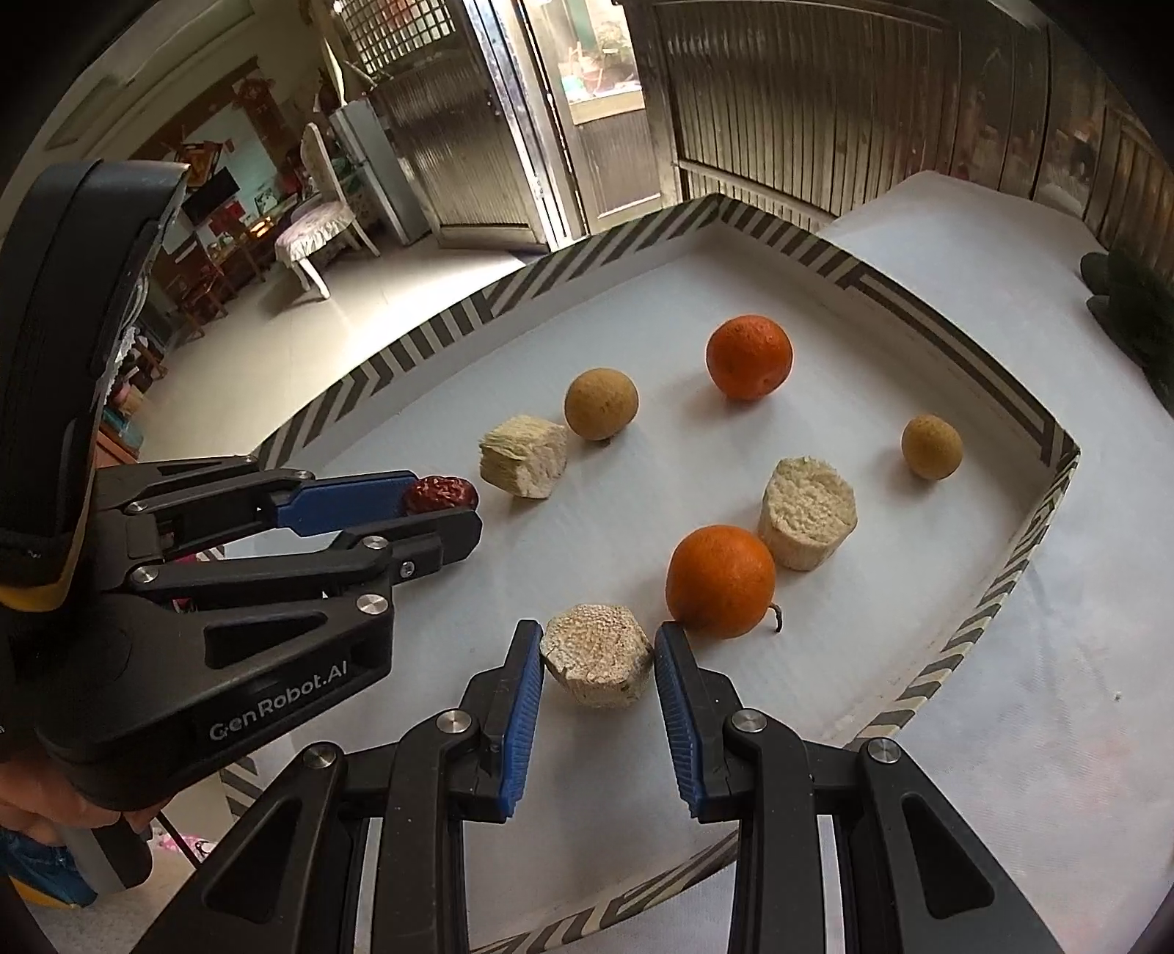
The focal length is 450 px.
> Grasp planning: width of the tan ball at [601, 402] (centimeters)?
2.6 centimeters.
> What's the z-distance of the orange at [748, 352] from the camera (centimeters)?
14.5 centimeters.
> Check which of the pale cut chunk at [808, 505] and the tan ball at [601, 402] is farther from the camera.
The tan ball.
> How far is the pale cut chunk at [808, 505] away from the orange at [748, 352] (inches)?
2.3 inches.
